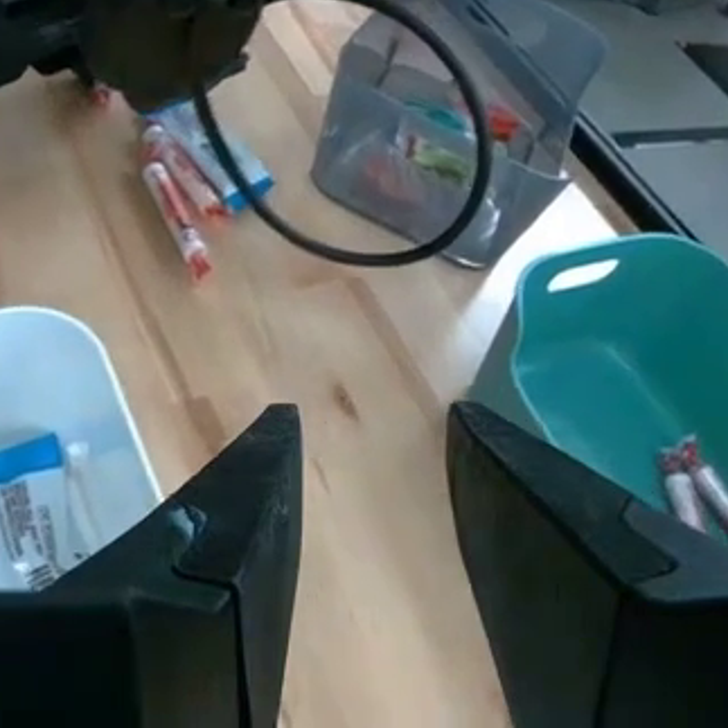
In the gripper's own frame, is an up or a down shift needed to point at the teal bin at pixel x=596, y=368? down
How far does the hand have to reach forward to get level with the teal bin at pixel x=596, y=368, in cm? 26.7 centimetres
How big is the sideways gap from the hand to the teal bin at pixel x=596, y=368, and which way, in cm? 13.7 centimetres to the right
